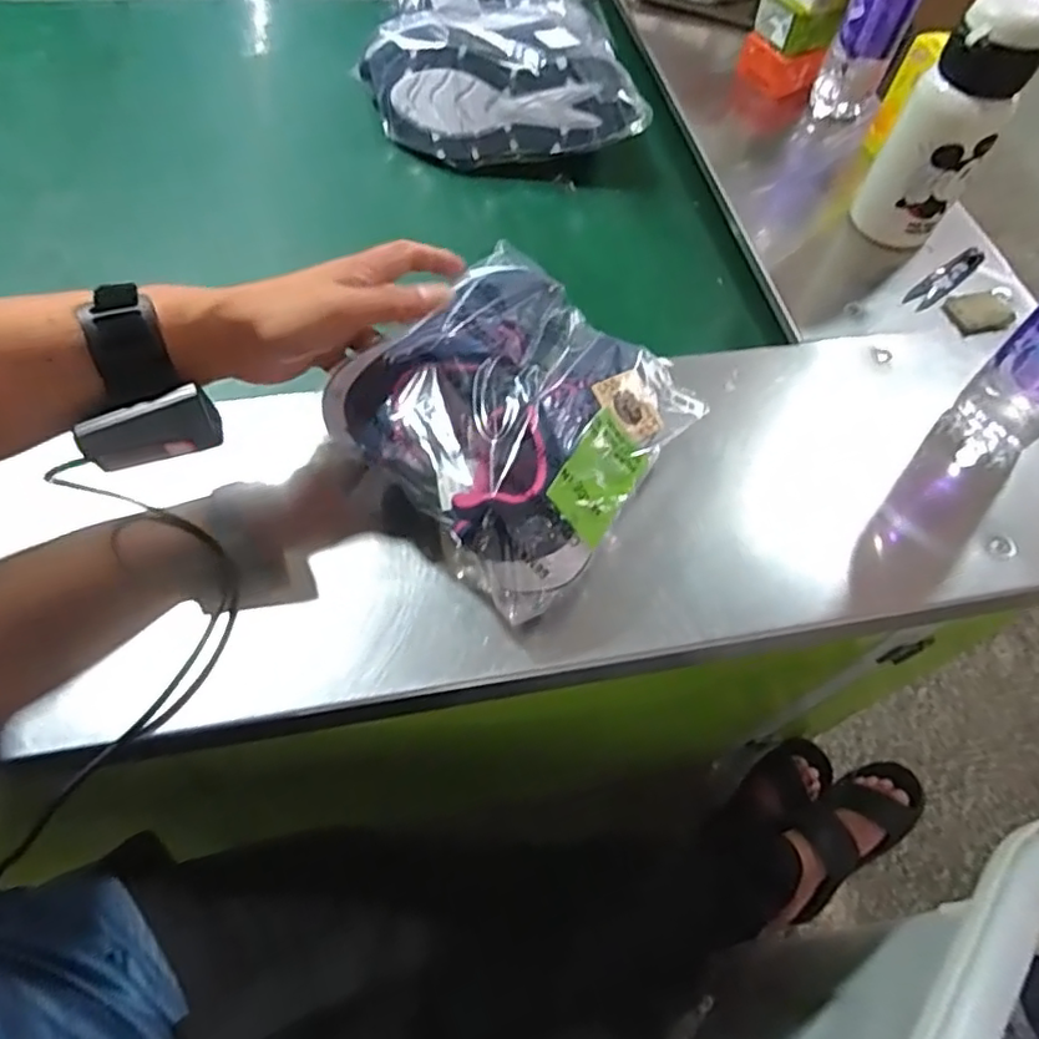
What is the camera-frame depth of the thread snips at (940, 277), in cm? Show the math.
Opposite edges: (902, 304), (980, 250)
Actual size across the view ≈ 8.9 cm
Size in pixels = sqrt((980 - 902)^2 + (304 - 250)^2) = 95 px
Focal length ≈ 700 px
Depth = focal length * actual size / size in pixels = 700 * 8.9 / 95 = 65.6 cm
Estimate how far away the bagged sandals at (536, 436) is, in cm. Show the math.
Opposite edges: (344, 361), (576, 579)
Actual size across the view ≈ 20.7 cm
Size in pixels = sqrt((576 - 344)^2 + (579 - 361)^2) = 318 px
Depth = focal length * actual size / size in pixels = 700 * 20.7 / 318 = 45.6 cm
